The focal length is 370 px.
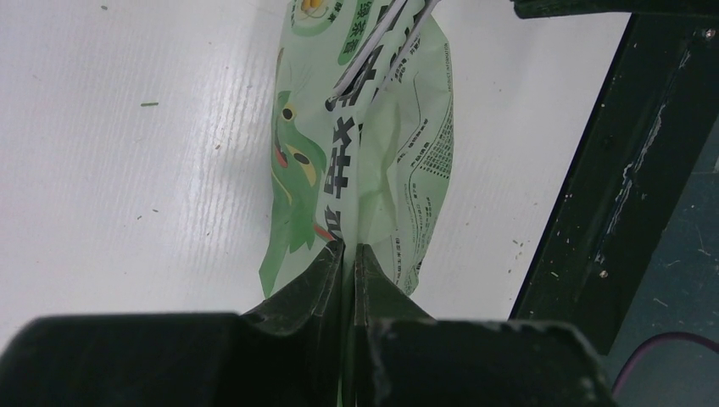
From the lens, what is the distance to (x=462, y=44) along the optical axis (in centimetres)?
29.0

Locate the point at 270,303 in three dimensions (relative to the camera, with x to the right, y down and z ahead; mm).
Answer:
(-22, 22, 84)

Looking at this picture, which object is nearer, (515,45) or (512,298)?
(515,45)

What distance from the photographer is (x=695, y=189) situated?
0.376 metres

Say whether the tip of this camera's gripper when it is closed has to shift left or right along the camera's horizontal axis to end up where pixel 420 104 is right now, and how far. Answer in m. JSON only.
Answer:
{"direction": "right", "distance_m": 0.037}

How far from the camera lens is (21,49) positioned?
0.227 m

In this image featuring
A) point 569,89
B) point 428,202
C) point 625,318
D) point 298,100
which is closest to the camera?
point 298,100

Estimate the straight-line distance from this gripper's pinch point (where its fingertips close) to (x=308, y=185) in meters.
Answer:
0.040

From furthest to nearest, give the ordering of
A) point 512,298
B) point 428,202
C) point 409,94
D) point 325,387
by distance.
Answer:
point 512,298 > point 428,202 > point 409,94 > point 325,387

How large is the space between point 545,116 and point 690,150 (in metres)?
0.172

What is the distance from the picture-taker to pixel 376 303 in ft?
0.278

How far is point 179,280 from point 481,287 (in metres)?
0.262

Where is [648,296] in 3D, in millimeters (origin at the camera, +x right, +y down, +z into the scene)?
(308, 96, 395)

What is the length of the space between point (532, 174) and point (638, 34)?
15.5 centimetres

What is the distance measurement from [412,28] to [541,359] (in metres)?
0.138

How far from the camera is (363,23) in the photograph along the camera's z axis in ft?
0.489

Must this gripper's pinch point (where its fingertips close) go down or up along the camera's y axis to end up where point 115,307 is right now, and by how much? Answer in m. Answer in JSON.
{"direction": "down", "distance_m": 0.059}

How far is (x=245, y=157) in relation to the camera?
273 millimetres

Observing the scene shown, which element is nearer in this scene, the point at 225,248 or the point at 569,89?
the point at 225,248

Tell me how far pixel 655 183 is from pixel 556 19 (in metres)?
0.195

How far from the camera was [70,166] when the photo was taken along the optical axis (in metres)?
0.248

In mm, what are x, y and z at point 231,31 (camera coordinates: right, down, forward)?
(-92, -121, 251)

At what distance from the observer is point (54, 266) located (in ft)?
0.852

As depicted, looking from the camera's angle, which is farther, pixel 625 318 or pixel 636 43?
pixel 625 318

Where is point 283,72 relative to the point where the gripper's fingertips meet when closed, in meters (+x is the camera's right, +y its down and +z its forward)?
(-0.038, -0.087, 0.042)

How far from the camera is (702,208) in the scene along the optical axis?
38.4cm

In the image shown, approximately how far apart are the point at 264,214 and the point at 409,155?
0.434 ft
